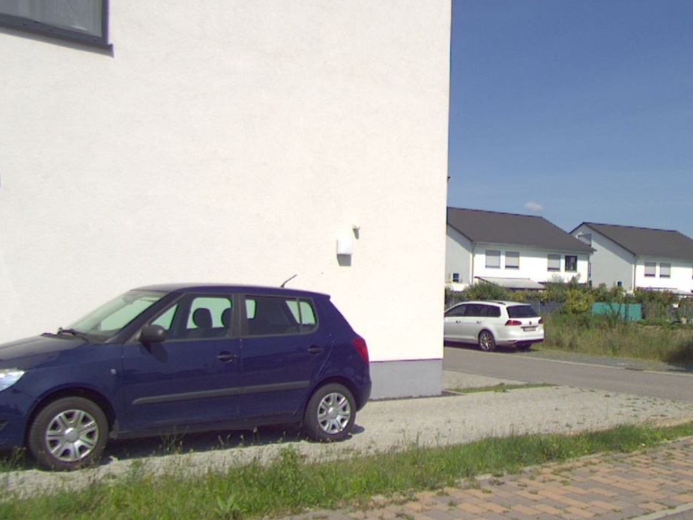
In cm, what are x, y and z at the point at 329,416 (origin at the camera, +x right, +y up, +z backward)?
(-16, -147, -720)

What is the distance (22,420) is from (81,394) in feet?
1.49

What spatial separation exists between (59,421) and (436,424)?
4105 millimetres

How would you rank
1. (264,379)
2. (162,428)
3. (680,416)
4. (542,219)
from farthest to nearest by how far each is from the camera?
(542,219), (680,416), (264,379), (162,428)

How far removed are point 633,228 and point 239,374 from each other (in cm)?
7509

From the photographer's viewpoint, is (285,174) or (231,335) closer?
(231,335)

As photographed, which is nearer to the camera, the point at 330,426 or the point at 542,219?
the point at 330,426

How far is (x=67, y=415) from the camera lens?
5824 mm

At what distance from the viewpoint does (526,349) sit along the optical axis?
70.0 feet

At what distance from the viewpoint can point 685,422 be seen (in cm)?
853

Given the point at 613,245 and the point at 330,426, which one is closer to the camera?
the point at 330,426

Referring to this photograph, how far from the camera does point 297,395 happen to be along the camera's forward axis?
7.00m

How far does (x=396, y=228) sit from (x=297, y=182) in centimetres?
175

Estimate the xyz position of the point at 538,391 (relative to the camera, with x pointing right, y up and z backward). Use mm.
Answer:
(3058, -2007, -11563)

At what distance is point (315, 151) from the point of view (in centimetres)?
1015

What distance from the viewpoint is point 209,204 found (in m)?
9.30

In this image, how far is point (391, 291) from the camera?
10836 millimetres

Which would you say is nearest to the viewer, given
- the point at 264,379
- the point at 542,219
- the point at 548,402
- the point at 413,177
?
the point at 264,379

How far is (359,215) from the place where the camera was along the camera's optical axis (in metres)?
10.6

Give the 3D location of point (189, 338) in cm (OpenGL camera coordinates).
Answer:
(-161, -78, -779)

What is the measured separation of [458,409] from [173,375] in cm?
444

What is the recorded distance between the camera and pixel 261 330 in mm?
7752

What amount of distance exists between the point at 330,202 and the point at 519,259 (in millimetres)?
52997
